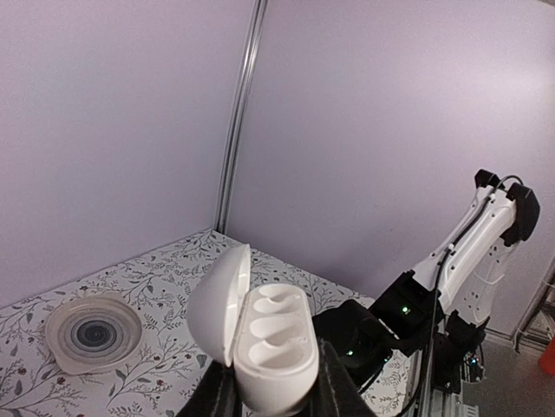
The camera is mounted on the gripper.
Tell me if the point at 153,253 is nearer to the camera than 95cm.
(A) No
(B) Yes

B

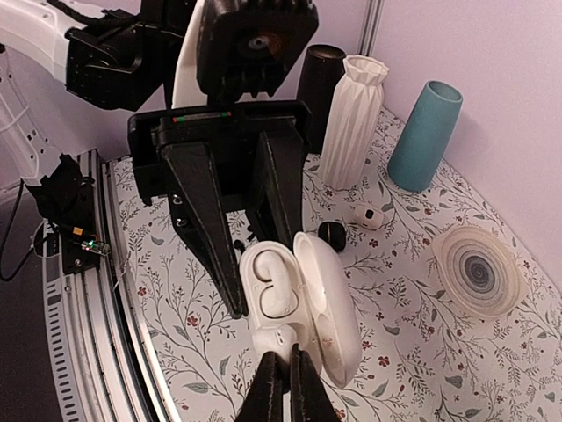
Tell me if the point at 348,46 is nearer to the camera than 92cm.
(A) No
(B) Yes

B

